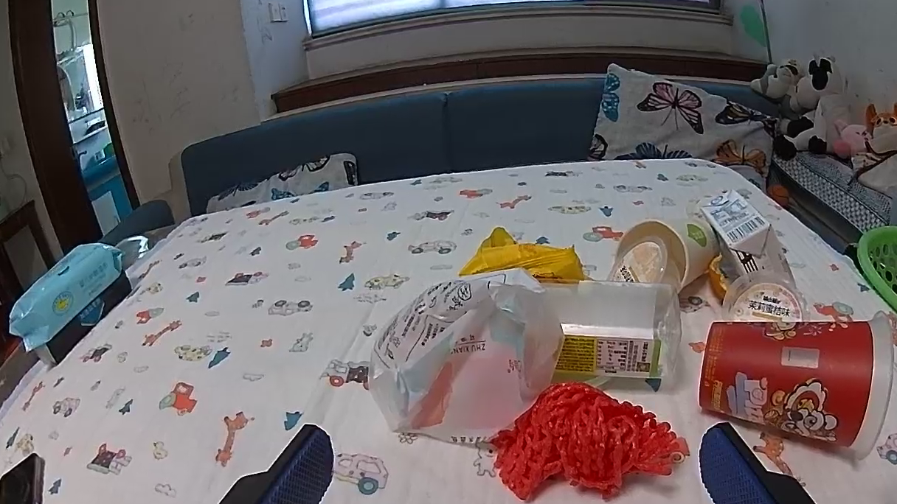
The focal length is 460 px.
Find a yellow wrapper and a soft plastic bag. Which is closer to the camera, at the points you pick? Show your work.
Yellow wrapper: pixel (548, 263), depth ≈ 30.7 cm
Soft plastic bag: pixel (470, 353), depth ≈ 23.9 cm
Compare the depths: 23.9 < 30.7
Closer: soft plastic bag
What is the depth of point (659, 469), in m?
0.21
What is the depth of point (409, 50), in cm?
180.9
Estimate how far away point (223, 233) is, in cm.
60.6
